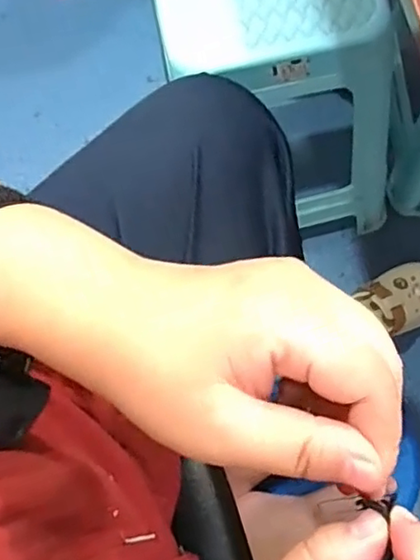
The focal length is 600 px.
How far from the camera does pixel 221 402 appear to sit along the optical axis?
185 mm

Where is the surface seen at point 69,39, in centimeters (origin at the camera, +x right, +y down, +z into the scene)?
(-27.1, -47.8, 128.1)

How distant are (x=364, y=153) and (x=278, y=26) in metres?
0.240

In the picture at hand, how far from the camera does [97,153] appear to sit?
0.448 metres

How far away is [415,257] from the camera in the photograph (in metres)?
1.006

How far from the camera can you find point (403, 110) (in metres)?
0.949

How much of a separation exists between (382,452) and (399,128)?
0.889 m

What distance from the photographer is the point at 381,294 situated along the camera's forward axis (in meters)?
0.927

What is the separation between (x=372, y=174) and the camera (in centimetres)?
86.3

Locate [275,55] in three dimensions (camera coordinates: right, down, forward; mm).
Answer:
(72, -232, 635)

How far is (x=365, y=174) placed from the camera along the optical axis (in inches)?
33.74

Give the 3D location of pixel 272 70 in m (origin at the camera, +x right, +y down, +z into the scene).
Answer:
(0.071, -0.222, 0.651)

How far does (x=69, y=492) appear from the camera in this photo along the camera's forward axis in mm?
273

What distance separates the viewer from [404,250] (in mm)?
1026

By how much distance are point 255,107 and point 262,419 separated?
294 millimetres
